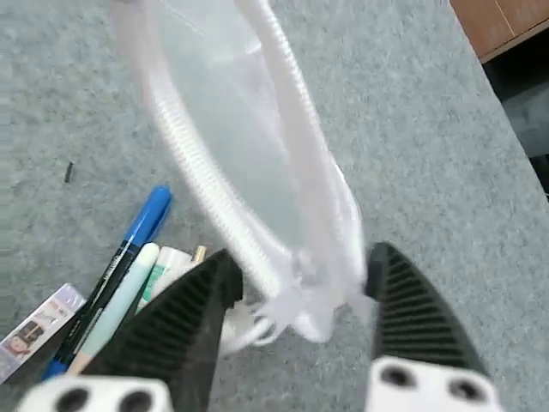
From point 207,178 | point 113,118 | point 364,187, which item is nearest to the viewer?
point 207,178

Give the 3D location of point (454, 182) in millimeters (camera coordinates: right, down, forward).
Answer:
(166, -16, 353)

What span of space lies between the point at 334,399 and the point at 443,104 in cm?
26.9

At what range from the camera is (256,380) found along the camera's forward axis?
0.258 meters

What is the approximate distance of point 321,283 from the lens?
0.123m

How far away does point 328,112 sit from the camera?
31.0 centimetres

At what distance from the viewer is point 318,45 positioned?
0.314 meters

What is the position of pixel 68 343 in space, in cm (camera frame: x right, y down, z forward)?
(-10.9, 7.7, 21.2)

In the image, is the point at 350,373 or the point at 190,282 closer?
the point at 190,282

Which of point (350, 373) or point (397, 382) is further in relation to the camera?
point (350, 373)

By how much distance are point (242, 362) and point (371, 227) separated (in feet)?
0.462

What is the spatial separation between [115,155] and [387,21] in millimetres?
260

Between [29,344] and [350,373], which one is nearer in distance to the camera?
[29,344]

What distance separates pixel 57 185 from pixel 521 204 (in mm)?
402

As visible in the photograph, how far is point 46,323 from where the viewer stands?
0.204 meters

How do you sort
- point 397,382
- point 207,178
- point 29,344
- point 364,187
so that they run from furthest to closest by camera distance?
point 364,187 → point 29,344 → point 207,178 → point 397,382

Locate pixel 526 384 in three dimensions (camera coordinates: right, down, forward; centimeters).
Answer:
(23.3, 16.8, 35.3)

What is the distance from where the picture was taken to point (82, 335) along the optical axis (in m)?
0.214

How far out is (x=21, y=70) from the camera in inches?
8.98

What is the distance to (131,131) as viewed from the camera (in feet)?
0.812

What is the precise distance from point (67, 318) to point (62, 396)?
157 millimetres

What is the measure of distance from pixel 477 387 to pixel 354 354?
0.228 meters

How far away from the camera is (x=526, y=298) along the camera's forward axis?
14.50 inches
